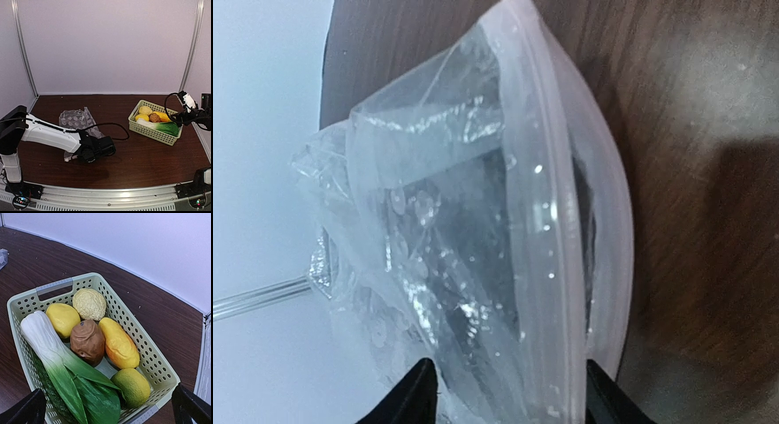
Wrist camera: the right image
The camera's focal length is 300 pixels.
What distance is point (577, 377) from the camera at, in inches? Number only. 3.1
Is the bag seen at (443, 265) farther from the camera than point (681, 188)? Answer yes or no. Yes.
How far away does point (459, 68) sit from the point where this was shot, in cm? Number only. 13.1
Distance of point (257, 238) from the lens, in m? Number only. 0.476
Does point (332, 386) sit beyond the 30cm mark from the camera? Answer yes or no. Yes.
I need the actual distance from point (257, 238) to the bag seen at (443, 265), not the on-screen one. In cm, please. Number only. 57.8
